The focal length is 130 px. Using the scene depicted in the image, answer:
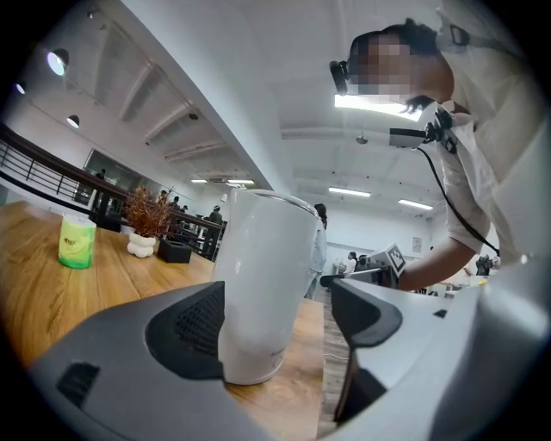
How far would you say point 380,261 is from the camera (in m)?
0.24

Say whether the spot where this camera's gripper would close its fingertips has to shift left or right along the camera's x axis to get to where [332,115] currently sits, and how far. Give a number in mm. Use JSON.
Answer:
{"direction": "right", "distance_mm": 1114}

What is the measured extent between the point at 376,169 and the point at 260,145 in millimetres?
3133

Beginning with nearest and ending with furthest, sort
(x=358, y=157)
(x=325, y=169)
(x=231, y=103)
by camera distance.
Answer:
1. (x=231, y=103)
2. (x=358, y=157)
3. (x=325, y=169)

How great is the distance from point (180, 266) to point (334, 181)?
4547 millimetres

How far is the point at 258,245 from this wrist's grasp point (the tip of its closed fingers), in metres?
0.04

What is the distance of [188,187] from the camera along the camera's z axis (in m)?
5.95

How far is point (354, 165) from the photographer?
125.04 inches

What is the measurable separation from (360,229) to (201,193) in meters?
7.62

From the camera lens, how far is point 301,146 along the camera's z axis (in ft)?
10.28

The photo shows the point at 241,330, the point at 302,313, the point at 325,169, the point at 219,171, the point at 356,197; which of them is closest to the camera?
the point at 241,330

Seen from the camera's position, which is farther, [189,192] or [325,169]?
[189,192]

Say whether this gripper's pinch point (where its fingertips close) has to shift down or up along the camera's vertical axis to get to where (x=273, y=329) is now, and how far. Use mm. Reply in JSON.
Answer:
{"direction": "down", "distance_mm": 77}

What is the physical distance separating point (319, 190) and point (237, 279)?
16.528 feet

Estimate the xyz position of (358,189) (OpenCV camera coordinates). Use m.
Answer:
(2.787, -1.042, 4.032)

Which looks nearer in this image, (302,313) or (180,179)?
(302,313)

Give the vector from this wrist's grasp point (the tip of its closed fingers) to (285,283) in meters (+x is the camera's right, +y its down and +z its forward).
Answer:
(0.000, 0.019, 0.027)

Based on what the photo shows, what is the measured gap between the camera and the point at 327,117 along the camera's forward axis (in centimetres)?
221.3

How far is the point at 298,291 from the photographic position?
148 millimetres

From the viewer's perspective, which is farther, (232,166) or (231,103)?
(232,166)

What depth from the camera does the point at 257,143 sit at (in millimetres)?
2110

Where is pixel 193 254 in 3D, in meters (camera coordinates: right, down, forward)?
(-0.517, 0.217, 0.698)

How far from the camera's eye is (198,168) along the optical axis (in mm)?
5374

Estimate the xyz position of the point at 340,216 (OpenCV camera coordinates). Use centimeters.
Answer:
(235.2, -9.3, 462.4)

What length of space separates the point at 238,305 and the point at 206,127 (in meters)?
4.62

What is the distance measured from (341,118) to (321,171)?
1844mm

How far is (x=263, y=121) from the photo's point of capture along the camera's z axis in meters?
2.12
